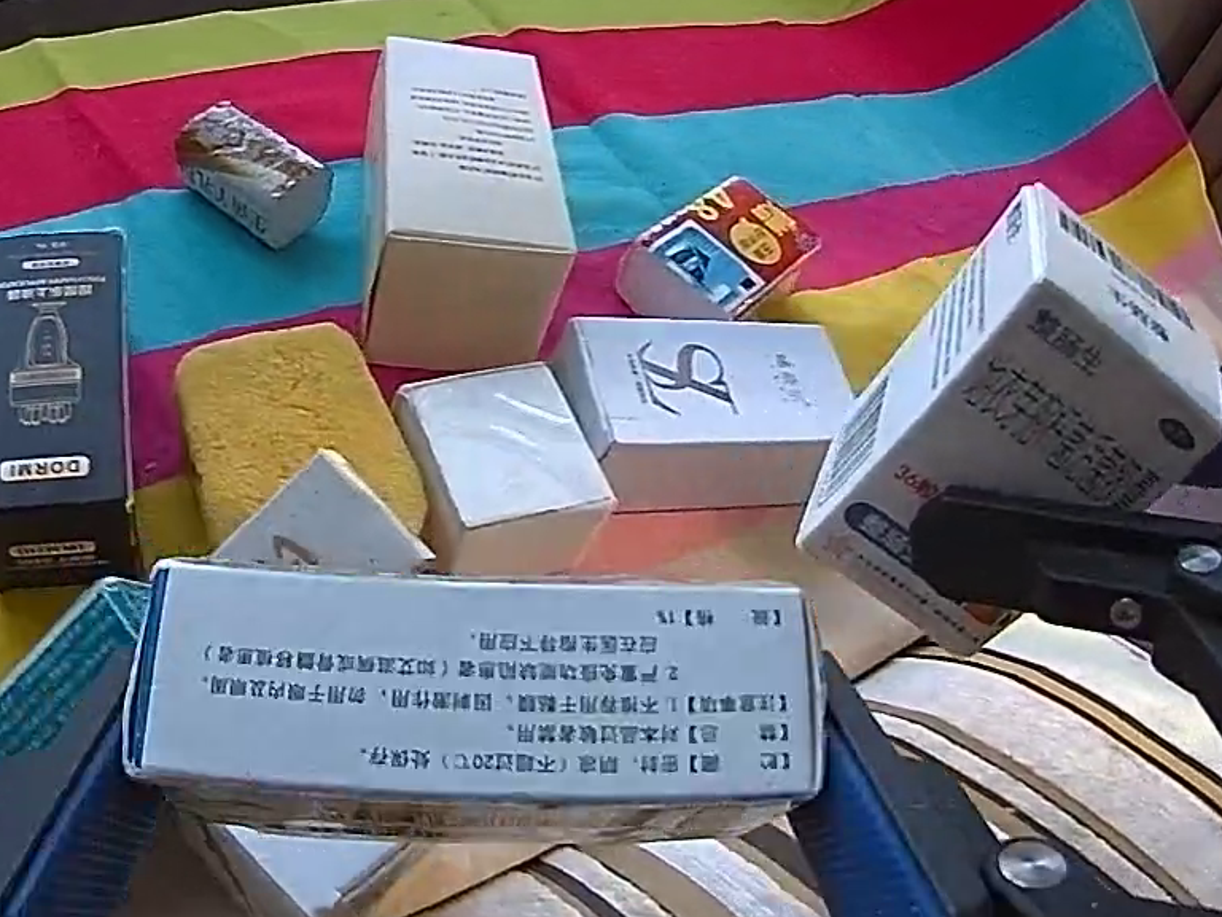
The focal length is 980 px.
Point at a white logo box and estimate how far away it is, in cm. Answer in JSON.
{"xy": [712, 398], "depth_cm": 25.2}
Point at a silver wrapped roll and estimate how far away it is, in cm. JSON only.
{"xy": [250, 175], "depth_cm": 28.5}
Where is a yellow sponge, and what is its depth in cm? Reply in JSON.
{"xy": [298, 414], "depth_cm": 22.8}
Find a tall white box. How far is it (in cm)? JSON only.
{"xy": [465, 207], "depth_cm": 25.3}
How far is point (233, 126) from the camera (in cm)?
29.3
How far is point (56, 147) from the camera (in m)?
0.309
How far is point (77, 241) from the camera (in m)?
0.234
